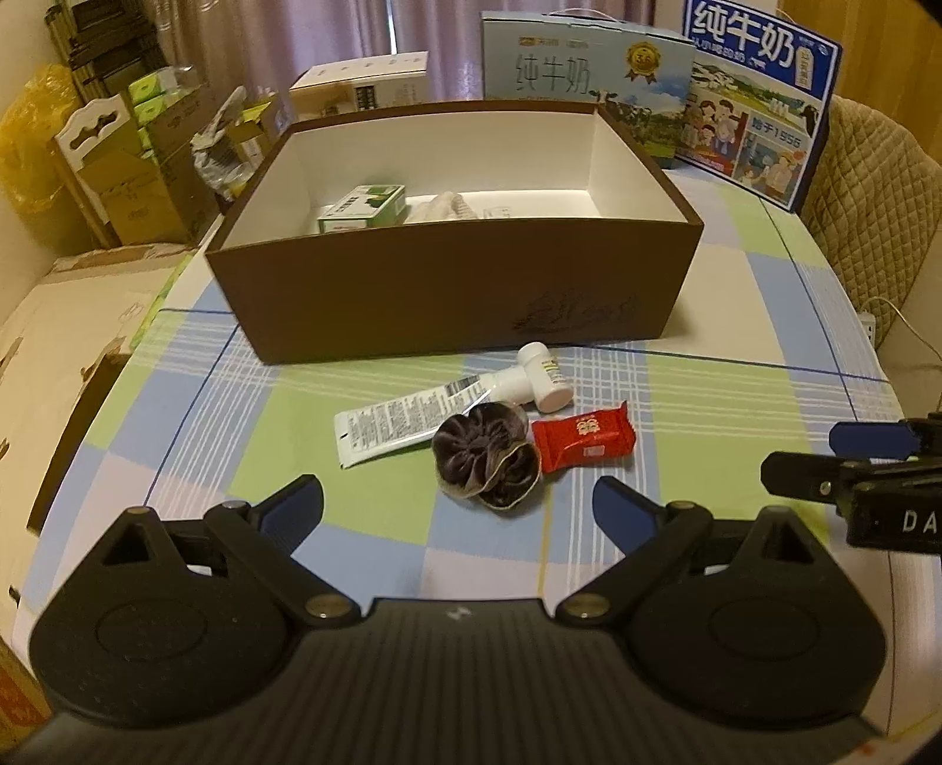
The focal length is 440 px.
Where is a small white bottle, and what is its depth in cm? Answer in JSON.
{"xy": [545, 377], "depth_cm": 29.5}
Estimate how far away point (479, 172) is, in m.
0.468
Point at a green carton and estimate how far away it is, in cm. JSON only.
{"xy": [362, 208], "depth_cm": 38.9}
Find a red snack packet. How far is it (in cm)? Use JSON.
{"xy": [583, 445], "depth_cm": 26.3}
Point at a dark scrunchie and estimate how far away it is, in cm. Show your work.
Pixel: (486, 456)
Opposite edges: (469, 408), (505, 512)
Span in pixels = sqrt((505 - 469)^2 + (512 - 408)^2) = 110 px
True span ≈ 6.7 cm
Distance = focal length * true span / span in pixels = 440 * 6.7 / 110 = 26.8 cm
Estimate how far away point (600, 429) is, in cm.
26.5
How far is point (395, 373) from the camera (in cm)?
33.8
